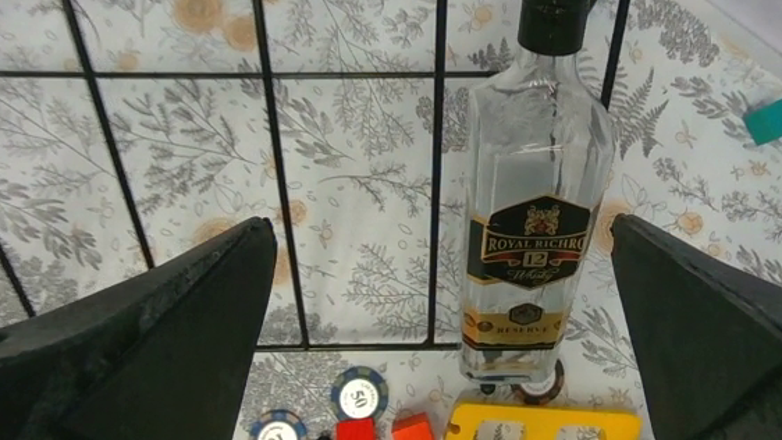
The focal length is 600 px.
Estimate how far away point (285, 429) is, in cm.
41.0
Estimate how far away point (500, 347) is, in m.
0.359
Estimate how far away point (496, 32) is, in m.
0.472
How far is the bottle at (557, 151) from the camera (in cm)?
27.7
